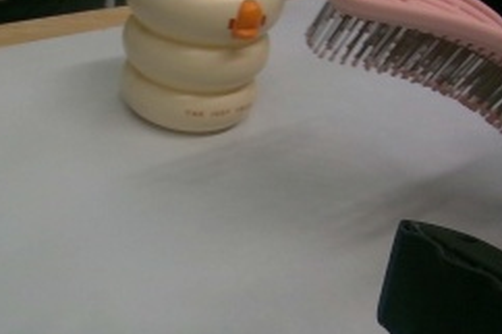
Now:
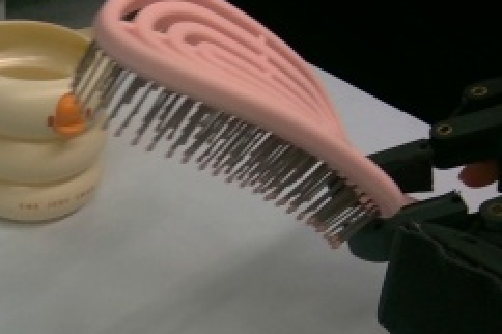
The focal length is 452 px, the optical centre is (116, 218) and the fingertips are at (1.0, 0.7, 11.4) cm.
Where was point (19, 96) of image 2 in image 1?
[203, 0]
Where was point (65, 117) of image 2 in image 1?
[245, 20]
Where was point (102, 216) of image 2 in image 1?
[259, 131]
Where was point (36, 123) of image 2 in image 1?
[216, 25]
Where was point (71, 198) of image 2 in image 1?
[232, 110]
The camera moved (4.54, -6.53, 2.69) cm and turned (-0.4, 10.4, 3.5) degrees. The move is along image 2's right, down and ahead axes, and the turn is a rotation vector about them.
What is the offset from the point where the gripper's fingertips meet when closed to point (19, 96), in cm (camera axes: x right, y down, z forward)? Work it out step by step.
In image 1: (203, 0)
Lens distortion: small
Without the rotation = (203, 0) rotated by (0.4, -10.4, -3.5) degrees = (107, -3)
Disparity in y = -3 - 96 = -99 px
Pixels from centre = -3 - 218 = -221 px
Depth = (focal length * move down - pixels from centre * move ahead) / disparity = (452 * (-6.53) - (-221) * 2.69) / (-99) = (-2951.56 - (-594.49)) / (-99) = -2357.07 / (-99) = 23.8 cm
Right of the camera = (x - centre x) * depth / focal length = (19 - 116) * 23.8 / 452 = -5.1 cm
Down from the camera = (y - centre y) * depth / focal length = (96 - 218) * 23.8 / 452 = -6.4 cm
From the fingertips = (right, down, depth) - fingertips = (-5.1, -6.4, 23.8) - (1.0, 0.7, 11.4) = (-6.1, -7.1, 12.4) cm
Between the fingers? no
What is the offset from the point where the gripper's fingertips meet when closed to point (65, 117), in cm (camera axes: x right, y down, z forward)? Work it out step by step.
In image 1: (245, 20)
Lens distortion: small
Without the rotation = (245, 20) rotated by (0.4, -10.4, -3.5) degrees = (148, 18)
Disparity in y = 18 - 117 = -99 px
Pixels from centre = 18 - 218 = -200 px
Depth = (focal length * move down - pixels from centre * move ahead) / disparity = (452 * (-6.53) - (-200) * 2.69) / (-99) = (-2951.56 - (-538)) / (-99) = -2413.56 / (-99) = 24.4 cm
Right of the camera = (x - centre x) * depth / focal length = (65 - 116) * 24.4 / 452 = -2.8 cm
Down from the camera = (y - centre y) * depth / focal length = (117 - 218) * 24.4 / 452 = -5.5 cm
From the fingertips = (right, down, depth) - fingertips = (-2.8, -5.5, 24.4) - (1.0, 0.7, 11.4) = (-3.8, -6.2, 13.0) cm
Between the fingers? no
